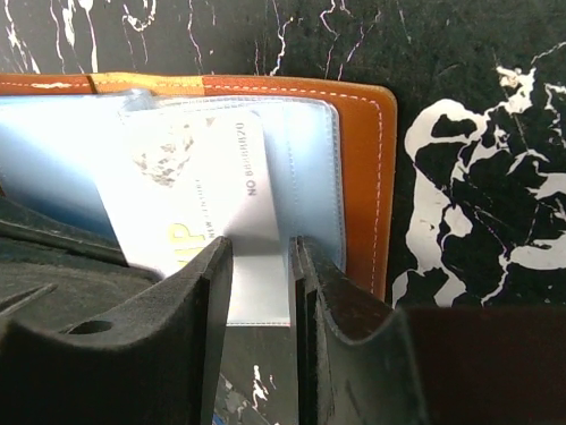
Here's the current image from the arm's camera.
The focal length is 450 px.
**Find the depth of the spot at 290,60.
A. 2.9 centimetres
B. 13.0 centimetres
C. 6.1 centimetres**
B. 13.0 centimetres

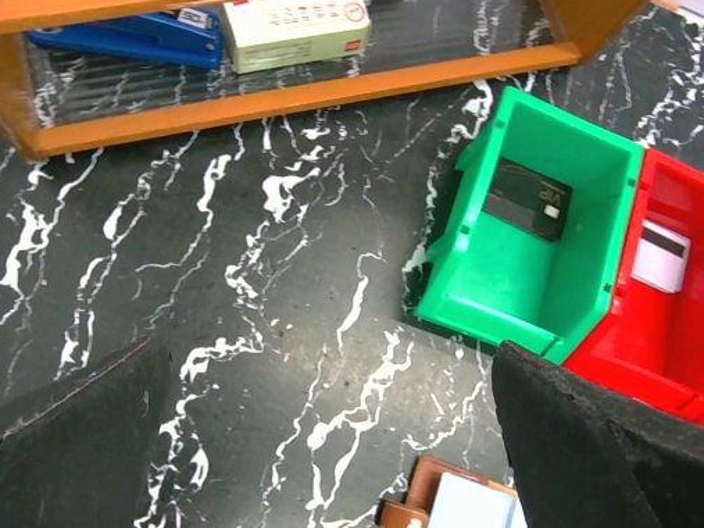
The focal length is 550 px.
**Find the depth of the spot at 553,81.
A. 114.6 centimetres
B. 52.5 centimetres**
B. 52.5 centimetres

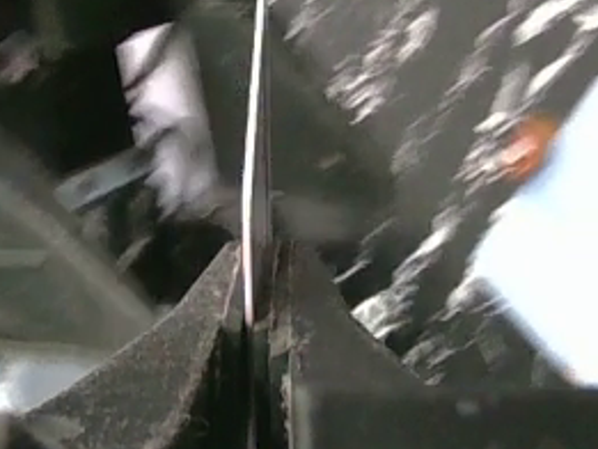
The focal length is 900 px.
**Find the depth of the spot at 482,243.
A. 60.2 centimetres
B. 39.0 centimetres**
B. 39.0 centimetres

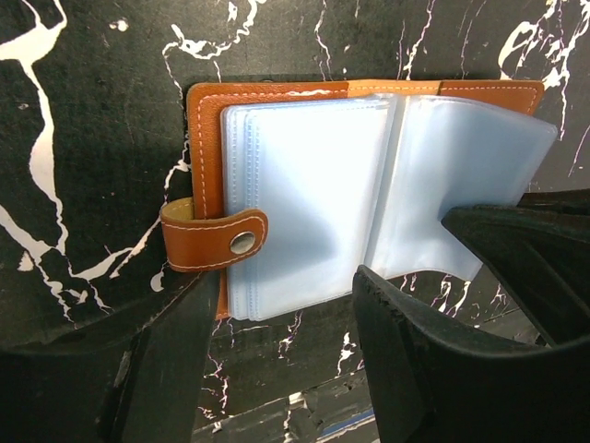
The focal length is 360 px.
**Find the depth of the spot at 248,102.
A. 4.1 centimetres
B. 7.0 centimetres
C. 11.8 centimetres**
C. 11.8 centimetres

